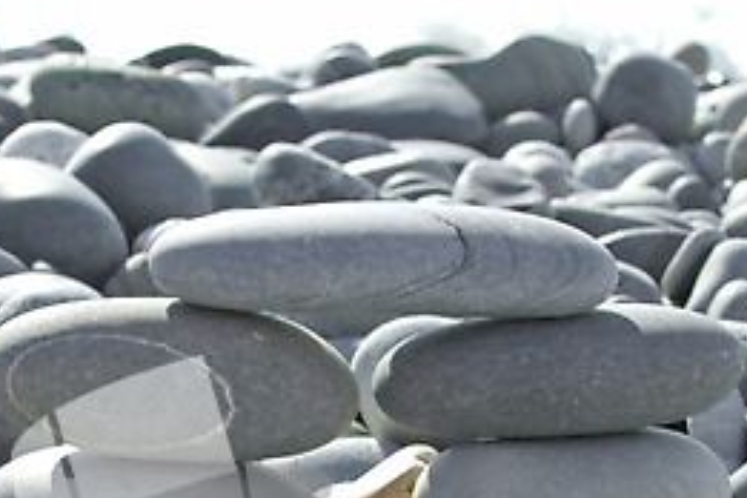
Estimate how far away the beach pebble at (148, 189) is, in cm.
492.2
